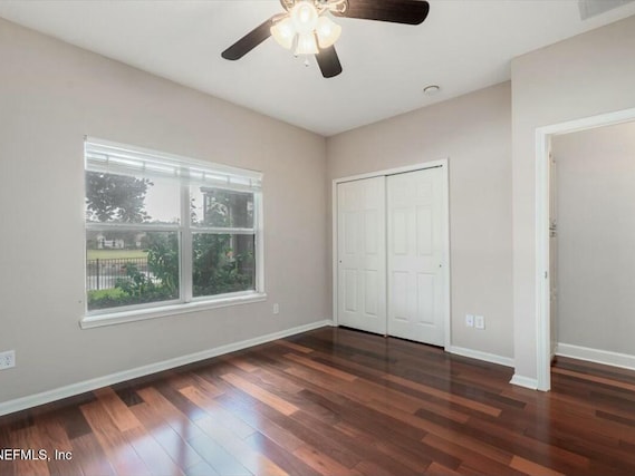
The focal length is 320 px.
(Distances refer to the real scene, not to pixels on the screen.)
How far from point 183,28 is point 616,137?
3934 millimetres

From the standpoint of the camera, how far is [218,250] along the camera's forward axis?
3479 millimetres

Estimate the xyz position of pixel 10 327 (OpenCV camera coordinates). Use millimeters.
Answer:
(-2125, 618, 2118)

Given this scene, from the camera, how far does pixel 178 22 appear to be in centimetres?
221

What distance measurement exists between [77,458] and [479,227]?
359cm

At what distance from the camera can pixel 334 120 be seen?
4019 mm

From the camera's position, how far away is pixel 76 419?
2043mm

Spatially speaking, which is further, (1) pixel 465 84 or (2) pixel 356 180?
(2) pixel 356 180

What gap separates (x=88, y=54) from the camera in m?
2.49

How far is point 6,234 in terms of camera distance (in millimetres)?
2115

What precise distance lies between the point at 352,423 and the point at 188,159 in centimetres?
269

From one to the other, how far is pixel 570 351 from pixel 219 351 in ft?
11.7

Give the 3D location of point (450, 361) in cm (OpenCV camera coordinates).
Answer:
(129, 121, 317)

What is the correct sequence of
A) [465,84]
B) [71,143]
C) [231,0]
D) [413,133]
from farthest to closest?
1. [413,133]
2. [465,84]
3. [71,143]
4. [231,0]

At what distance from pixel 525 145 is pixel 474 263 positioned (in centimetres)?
121

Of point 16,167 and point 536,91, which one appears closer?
point 16,167

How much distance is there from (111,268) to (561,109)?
12.7ft

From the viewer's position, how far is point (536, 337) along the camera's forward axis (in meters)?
2.59

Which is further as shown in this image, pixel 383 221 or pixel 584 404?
pixel 383 221

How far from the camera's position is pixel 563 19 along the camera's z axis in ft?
7.45

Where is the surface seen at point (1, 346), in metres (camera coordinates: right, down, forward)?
(-2.15, 0.74, 2.08)

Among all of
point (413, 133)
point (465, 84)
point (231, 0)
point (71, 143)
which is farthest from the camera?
point (413, 133)

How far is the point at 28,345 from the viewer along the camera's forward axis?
2185 millimetres
